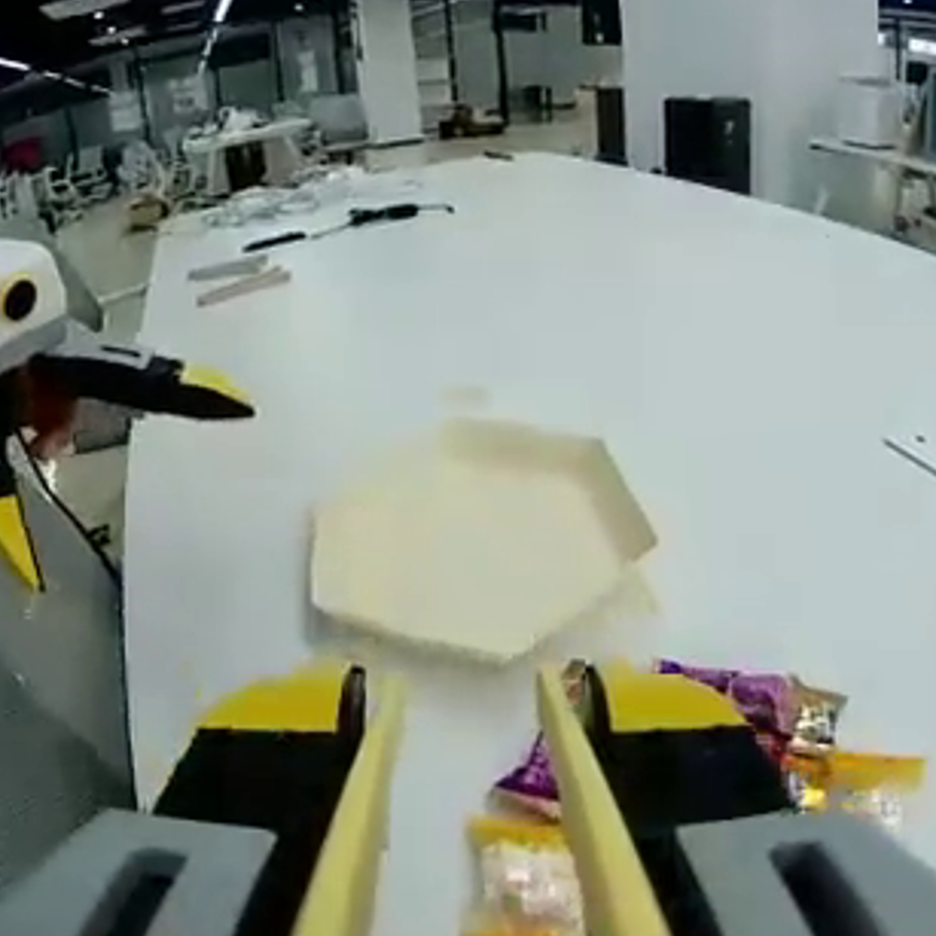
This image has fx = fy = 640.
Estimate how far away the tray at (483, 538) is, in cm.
39.2
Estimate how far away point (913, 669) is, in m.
0.268
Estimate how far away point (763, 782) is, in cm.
6.6
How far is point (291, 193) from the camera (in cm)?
146.6
